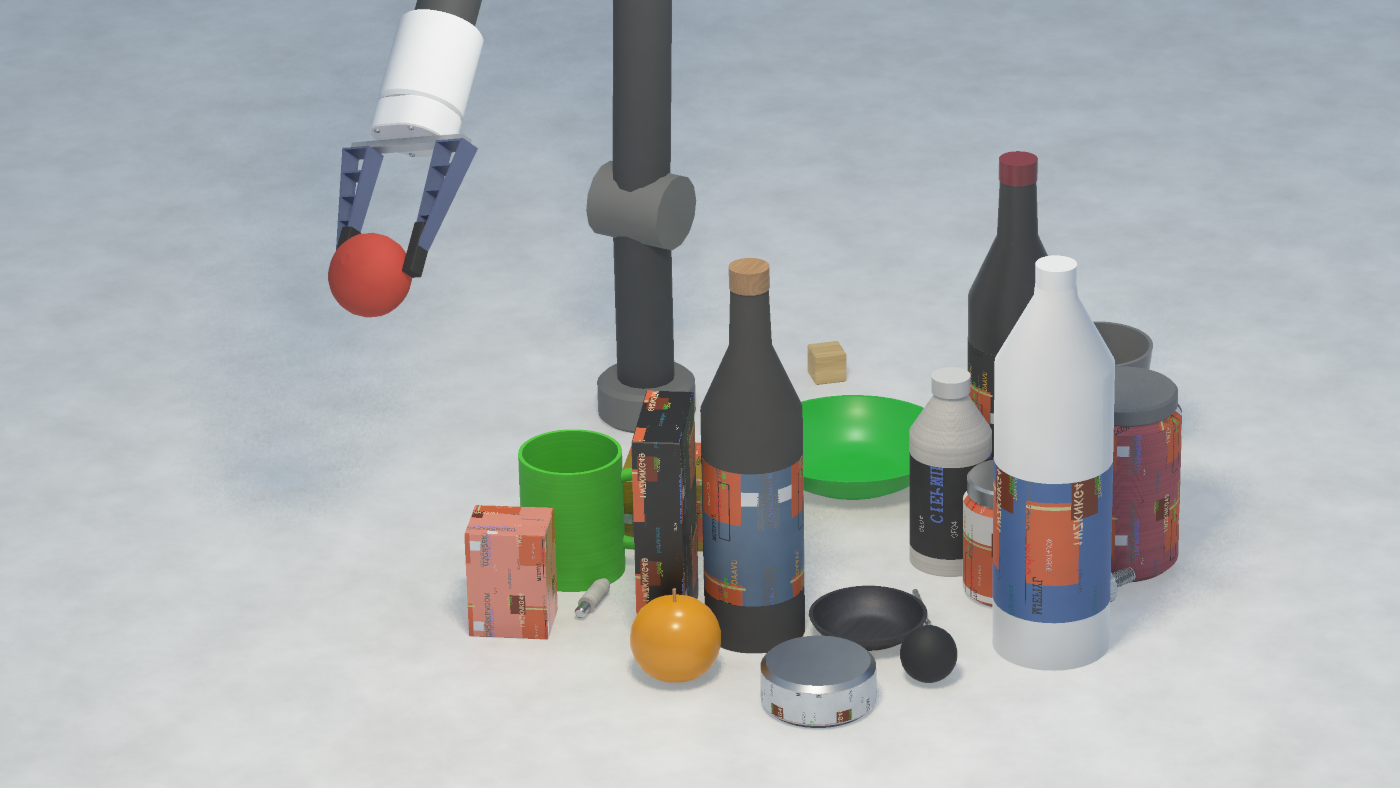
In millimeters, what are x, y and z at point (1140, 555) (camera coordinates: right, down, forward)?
(338, 124, 3541)

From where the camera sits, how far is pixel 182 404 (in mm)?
3881

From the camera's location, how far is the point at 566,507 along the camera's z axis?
11.578 feet

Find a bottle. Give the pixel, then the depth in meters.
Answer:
(943, 471), 3.532 meters

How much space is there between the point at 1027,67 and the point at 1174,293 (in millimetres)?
558

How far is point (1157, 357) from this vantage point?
3927mm

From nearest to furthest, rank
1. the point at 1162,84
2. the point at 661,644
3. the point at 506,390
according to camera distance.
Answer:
the point at 661,644 → the point at 506,390 → the point at 1162,84

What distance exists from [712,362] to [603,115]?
1.903 ft

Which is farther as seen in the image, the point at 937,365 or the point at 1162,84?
the point at 1162,84

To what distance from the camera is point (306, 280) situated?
4110 millimetres

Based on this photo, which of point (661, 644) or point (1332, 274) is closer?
point (661, 644)

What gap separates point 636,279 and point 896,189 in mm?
564

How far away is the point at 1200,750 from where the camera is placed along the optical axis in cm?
332.0

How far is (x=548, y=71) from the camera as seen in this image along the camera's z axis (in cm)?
456.1

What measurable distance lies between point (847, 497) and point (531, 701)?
1.264 feet

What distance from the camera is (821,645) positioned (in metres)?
3.401

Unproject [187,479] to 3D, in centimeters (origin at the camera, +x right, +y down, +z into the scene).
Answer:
(-41.7, 6.9, 375.1)

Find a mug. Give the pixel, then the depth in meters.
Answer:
(579, 502), 3.528 meters

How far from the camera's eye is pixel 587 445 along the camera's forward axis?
3590mm
